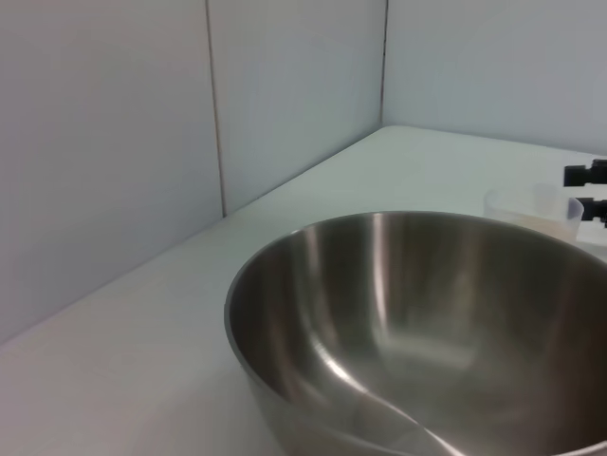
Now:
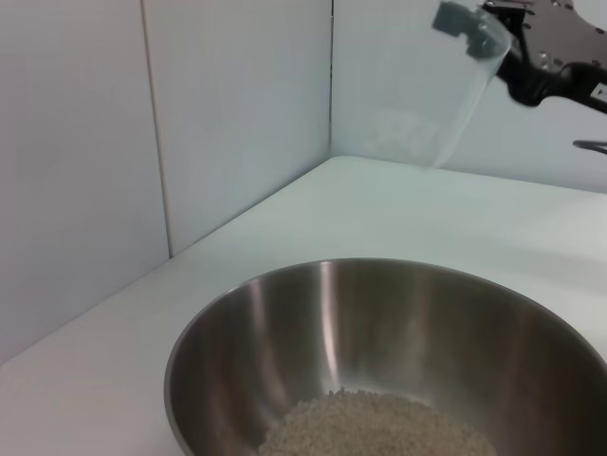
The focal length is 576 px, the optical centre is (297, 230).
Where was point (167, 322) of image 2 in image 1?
[223, 272]
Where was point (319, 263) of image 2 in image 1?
[372, 214]
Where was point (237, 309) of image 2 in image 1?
[295, 251]
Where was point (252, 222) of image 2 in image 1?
[303, 187]
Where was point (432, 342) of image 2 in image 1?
[481, 295]
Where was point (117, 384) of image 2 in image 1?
[178, 323]
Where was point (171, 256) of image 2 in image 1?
[224, 215]
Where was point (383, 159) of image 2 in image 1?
[434, 130]
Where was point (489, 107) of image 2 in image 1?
[546, 78]
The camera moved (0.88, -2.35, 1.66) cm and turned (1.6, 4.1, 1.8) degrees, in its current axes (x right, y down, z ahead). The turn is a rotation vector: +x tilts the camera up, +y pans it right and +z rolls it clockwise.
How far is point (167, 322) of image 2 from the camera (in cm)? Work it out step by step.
Match in image 1: (223, 272)
Lens distortion: small
Corrected for the turn = (223, 272) rotated by (-1.6, -4.1, -1.8) degrees = (182, 292)
Disparity in y = 292 − 322 = -30 px
Pixels from centre = 292 − 230 = 62 px
Depth = (focal length × move down − pixels from centre × move ahead) / disparity = (576 × (-2.35) − 62 × 1.66) / (-30) = (-1353.6 − 102.92) / (-30) = -1456.52 / (-30) = 48.6 cm
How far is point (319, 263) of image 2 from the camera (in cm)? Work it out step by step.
Match in image 1: (372, 214)
Lens distortion: small
Corrected for the turn = (372, 214) rotated by (-1.6, -4.1, -1.8) degrees = (330, 228)
Disparity in y = 228 − 263 = -35 px
Pixels from centre = 228 − 230 = -2 px
Depth = (focal length × move down − pixels from centre × move ahead) / disparity = (576 × (-2.35) − (-2) × 1.66) / (-35) = (-1353.6 − (-3.32)) / (-35) = -1350.28 / (-35) = 38.6 cm
